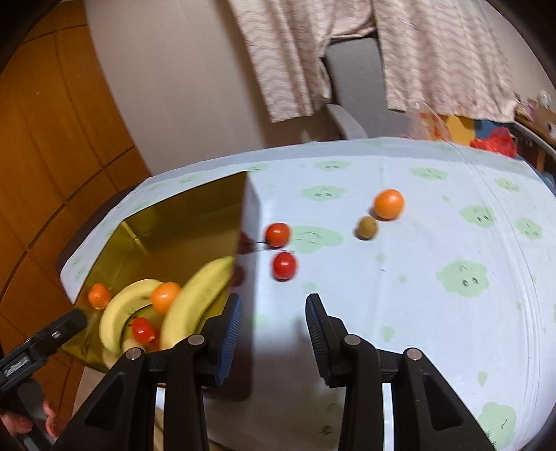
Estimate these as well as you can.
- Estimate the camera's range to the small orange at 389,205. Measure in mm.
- about 218 millimeters
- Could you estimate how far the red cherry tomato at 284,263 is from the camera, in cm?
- about 20.1 centimeters
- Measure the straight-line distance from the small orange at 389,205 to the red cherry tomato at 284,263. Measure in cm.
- about 13.8 centimeters
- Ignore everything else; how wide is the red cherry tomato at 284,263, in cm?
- about 2.3 centimeters
